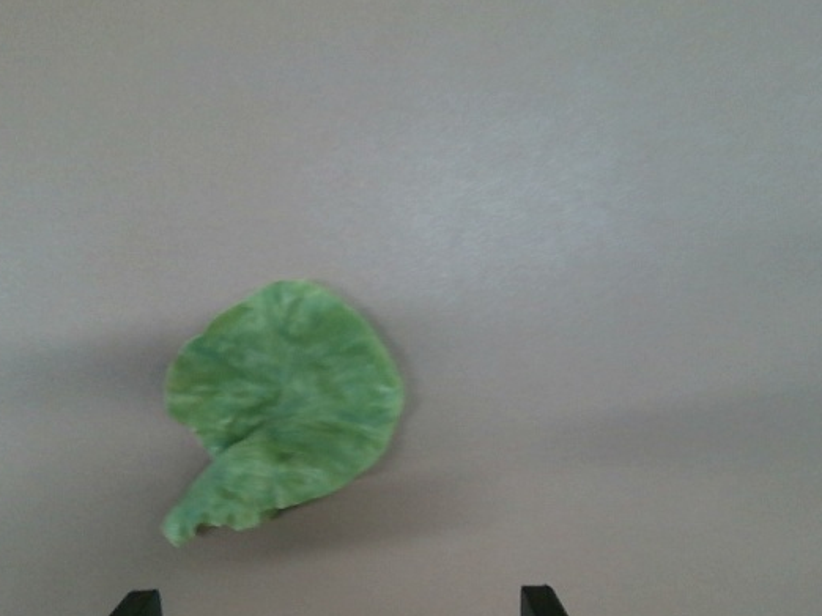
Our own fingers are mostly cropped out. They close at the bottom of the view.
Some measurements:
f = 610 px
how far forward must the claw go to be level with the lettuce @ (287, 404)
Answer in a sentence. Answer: For the fingertips to be even with the lettuce @ (287, 404), the arm must advance 5 in.
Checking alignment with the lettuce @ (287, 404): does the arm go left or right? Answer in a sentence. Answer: Compared with the jaws, the lettuce @ (287, 404) is off to the left.
